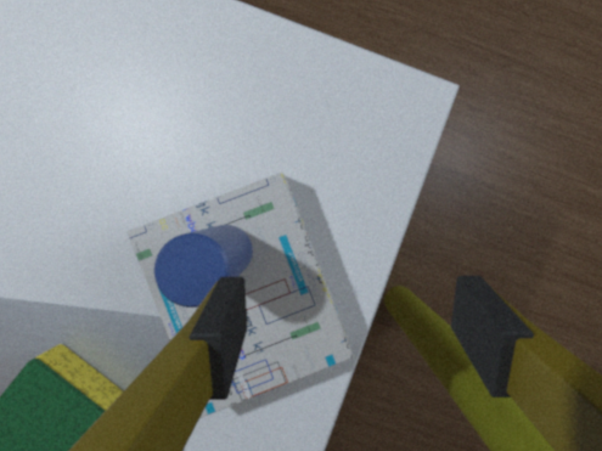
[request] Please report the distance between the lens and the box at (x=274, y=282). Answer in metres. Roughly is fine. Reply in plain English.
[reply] The depth of the box at (x=274, y=282) is 0.26 metres.
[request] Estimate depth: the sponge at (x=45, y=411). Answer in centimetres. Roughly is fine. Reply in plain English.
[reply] The range from the camera to the sponge at (x=45, y=411) is 28 centimetres.
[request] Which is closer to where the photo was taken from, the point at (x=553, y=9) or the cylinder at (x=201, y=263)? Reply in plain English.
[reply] In the comparison between the point at (x=553, y=9) and the cylinder at (x=201, y=263), the closer to the camera is the cylinder at (x=201, y=263).
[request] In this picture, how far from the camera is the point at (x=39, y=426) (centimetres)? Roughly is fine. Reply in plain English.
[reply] Seen from the camera, the point at (x=39, y=426) lies at a depth of 28 centimetres.
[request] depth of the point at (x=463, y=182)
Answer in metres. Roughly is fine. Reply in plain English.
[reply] Relative to the camera, the point at (x=463, y=182) sits at a depth of 1.10 metres.
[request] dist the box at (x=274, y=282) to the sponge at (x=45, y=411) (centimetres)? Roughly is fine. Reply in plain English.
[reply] The segment joining the box at (x=274, y=282) and the sponge at (x=45, y=411) has a length of 18 centimetres.
